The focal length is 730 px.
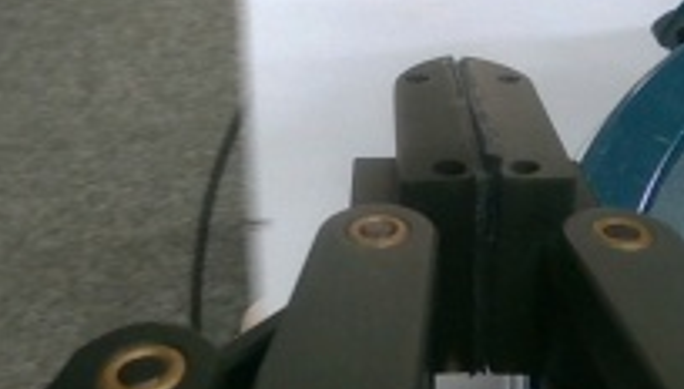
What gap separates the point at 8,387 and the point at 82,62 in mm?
452

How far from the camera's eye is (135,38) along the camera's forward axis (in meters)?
1.090

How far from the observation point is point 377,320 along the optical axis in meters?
0.067

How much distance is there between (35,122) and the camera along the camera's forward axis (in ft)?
3.380

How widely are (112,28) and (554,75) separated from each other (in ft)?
3.353

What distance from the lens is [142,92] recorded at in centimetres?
104.9

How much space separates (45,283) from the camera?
0.934m

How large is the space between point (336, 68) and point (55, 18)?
1.044m

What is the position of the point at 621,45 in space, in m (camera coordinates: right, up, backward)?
(0.074, 0.040, -0.185)

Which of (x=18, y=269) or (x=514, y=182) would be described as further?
(x=18, y=269)

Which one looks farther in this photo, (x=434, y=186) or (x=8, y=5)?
(x=8, y=5)

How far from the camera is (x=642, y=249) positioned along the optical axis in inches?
2.89

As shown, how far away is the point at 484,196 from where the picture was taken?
8.4 centimetres

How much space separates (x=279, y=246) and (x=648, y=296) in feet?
0.339

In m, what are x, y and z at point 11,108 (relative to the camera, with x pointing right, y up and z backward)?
(-0.451, 0.121, -1.040)

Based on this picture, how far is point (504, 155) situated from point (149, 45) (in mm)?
1062

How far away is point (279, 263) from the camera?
0.160 m

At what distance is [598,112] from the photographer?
175 mm

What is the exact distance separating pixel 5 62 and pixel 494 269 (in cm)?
112.5

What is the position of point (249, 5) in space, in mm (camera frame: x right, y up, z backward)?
(-24, 50, -191)

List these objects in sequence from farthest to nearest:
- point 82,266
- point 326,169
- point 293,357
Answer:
point 82,266, point 326,169, point 293,357

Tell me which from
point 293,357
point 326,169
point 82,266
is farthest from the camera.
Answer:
point 82,266

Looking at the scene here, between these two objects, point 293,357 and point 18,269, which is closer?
point 293,357
